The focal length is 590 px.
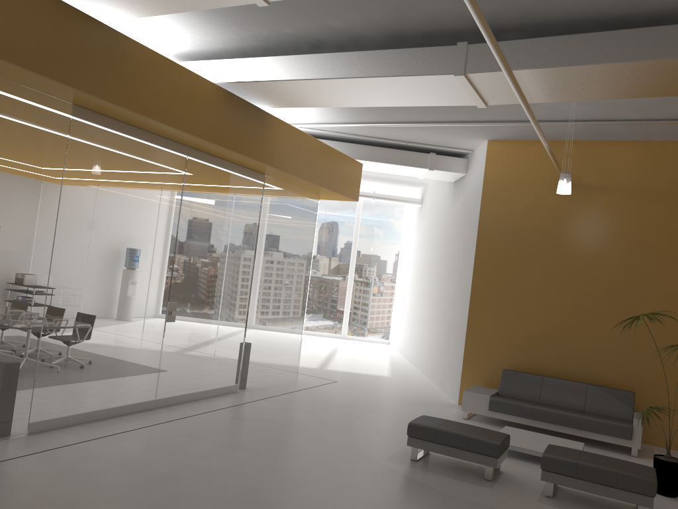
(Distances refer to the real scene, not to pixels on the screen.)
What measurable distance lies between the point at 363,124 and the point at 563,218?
3.59 m

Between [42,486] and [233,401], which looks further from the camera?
[233,401]

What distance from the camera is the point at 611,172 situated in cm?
910

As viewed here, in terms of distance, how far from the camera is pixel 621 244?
8.96 meters

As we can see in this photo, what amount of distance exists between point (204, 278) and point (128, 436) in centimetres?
242

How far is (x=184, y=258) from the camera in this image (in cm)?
749

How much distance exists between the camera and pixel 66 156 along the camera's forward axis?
5845mm

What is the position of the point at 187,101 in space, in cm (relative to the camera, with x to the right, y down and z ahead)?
(-170, -171, 656)

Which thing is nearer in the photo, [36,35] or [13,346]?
[36,35]

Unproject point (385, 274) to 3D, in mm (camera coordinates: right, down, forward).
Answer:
(1429, 618, 17980)

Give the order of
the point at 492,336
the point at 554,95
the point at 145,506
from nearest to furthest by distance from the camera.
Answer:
the point at 145,506 → the point at 554,95 → the point at 492,336

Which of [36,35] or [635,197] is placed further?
[635,197]

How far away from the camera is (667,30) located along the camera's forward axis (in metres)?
4.98

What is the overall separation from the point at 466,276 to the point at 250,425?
4930mm

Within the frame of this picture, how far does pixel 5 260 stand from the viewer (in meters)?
5.37

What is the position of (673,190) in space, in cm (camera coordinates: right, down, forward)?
(496, -95, 871)

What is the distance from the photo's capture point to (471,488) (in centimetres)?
573

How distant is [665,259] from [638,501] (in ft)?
14.7

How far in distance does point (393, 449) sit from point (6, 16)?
5679 millimetres

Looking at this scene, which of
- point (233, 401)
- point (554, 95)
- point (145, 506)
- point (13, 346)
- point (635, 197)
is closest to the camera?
point (145, 506)

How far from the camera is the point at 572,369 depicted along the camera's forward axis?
911 cm

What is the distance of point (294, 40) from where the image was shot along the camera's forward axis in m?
6.70

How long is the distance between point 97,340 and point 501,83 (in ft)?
16.5
